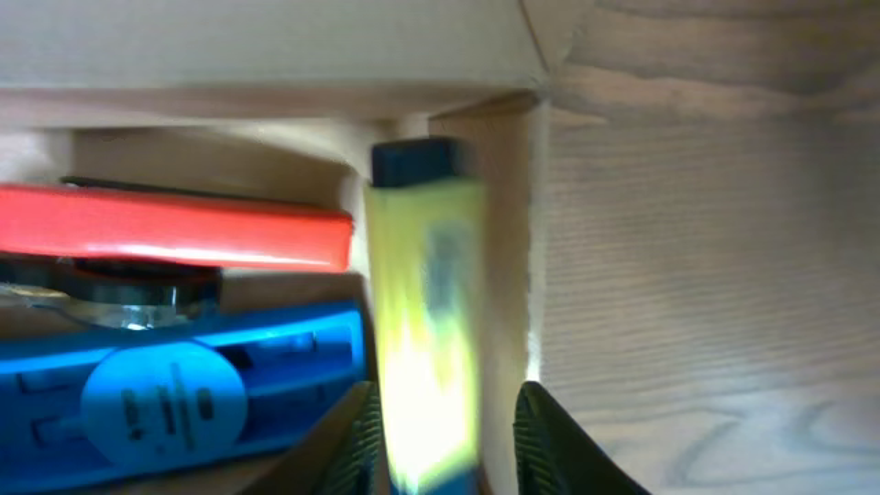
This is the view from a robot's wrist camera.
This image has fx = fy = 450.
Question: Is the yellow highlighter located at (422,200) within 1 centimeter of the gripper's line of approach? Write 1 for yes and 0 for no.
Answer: 0

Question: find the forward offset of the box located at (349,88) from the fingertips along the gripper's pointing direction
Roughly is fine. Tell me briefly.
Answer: Roughly 2 centimeters ahead of the tips.

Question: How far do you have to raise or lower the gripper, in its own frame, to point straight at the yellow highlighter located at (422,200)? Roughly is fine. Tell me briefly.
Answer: The gripper should go 3 centimeters up.

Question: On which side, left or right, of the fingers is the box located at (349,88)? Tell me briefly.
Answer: My answer: left.

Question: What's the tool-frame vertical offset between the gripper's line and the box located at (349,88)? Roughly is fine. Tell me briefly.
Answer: Shift 6 centimeters up to line up.

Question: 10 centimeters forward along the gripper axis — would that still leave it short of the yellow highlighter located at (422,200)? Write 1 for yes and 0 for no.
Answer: 0

